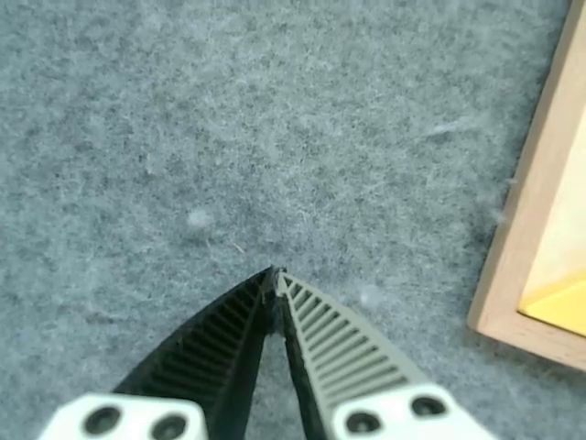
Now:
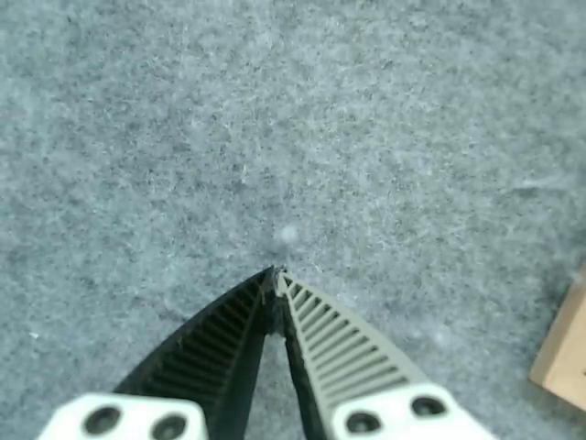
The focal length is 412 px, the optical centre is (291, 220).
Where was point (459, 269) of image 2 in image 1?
[383, 226]
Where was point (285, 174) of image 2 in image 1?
[192, 157]
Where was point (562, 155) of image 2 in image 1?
[472, 93]
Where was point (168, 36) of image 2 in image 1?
[52, 32]
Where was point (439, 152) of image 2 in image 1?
[347, 110]
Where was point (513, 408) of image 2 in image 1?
[455, 357]
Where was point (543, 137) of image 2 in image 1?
[450, 79]
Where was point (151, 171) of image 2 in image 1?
[55, 175]
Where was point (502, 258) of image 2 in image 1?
[425, 209]
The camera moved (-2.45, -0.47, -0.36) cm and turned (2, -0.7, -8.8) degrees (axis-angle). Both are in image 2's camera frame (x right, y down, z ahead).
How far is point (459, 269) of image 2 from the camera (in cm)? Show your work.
Match in image 1: (383, 226)
Lens distortion: small
Without the rotation = (383, 226) rotated by (-2, 0.7, 8.8) degrees = (385, 255)
Disparity in x = 385 - 459 = -74 px
Pixels from centre = 385 - 291 = 94 px
Depth = (focal length × move right - pixels from centre × move ahead) / disparity = (412 × (-2.45) - 94 × (-0.36)) / (-74) = (-1009.4 - (-33.84)) / (-74) = -975.56 / (-74) = 13.2 cm
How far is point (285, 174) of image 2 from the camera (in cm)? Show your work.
Match in image 1: (192, 157)
Lens distortion: small
Without the rotation = (192, 157) rotated by (-2, 0.7, 8.8) degrees = (207, 158)
Disparity in x = 207 - 285 = -78 px
Pixels from centre = 207 - 291 = -84 px
Depth = (focal length × move right - pixels from centre × move ahead) / disparity = (412 × (-2.45) - (-84) × (-0.36)) / (-78) = (-1009.4 - 30.24) / (-78) = -1039.64 / (-78) = 13.3 cm
